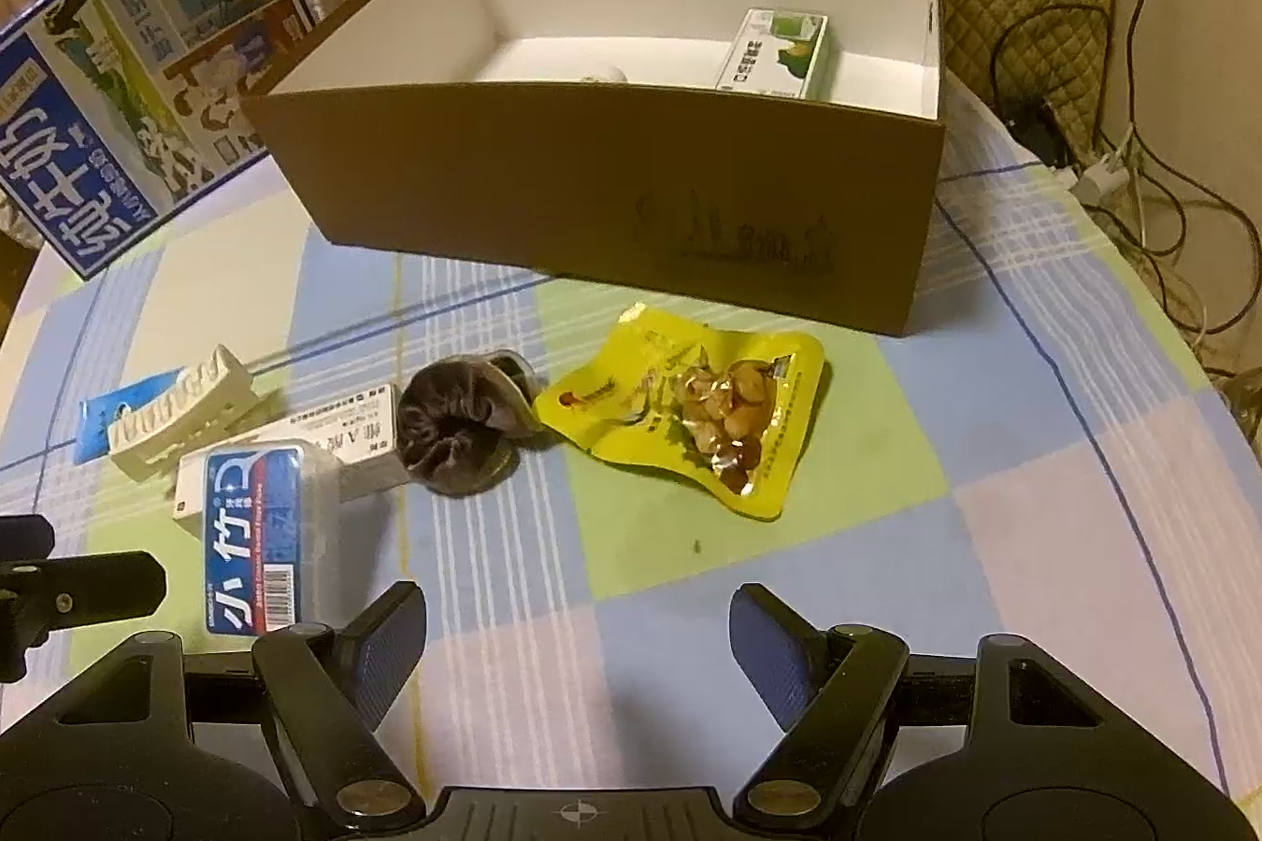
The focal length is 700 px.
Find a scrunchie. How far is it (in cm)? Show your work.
Location: (463, 426)
Endpoints: (396, 436), (535, 414)
Size in the image = √((535 - 396)² + (436 - 414)²) = 141 px
Real size ≈ 6.1 cm
Distance = focal length · real size / size in the image = 700 · 6.1 / 141 = 30.3 cm
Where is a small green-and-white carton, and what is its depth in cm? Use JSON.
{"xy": [777, 54], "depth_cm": 37.3}
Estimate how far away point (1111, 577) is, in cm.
21.2
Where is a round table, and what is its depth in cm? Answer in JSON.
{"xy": [1093, 491], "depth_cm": 23.2}
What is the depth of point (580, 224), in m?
0.316
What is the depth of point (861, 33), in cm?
39.0
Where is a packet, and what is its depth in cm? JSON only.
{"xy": [700, 419], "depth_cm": 28.2}
